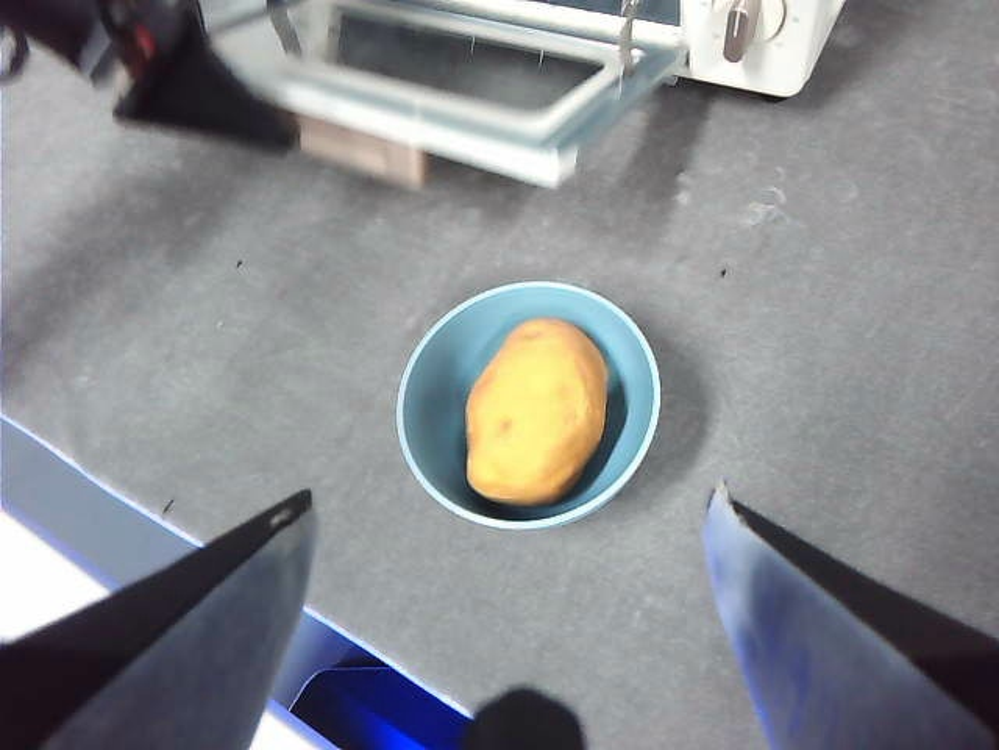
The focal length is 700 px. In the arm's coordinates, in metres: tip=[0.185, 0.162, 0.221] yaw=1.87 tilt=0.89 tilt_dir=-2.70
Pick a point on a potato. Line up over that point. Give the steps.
Potato: at (536, 410)
Spot straight below the gripper: (586, 658)
Error right in the picture ≈ -0.015 m
Error up in the picture ≈ 0.095 m
Picture right, in the arm's axes = (cos(yaw), sin(yaw)) = (cos(1.87), sin(1.87)) = (-0.295, 0.956)
Picture up, in the arm's axes = (-sin(yaw), cos(yaw)) = (-0.956, -0.295)
Move = error right * picture right + error up * picture up = -0.015 * (-0.295, 0.956) + 0.095 * (-0.956, -0.295) = (-0.086, -0.042) m
Target = tip + move = (0.185, 0.162) + (-0.086, -0.042) = (0.099, 0.120) m
Length of the move = sqrt((-0.086)^2 + (-0.042)^2) = 0.096 m
Lined up before the move (within 0.02 m)? 0.096 >= 0.02, so no
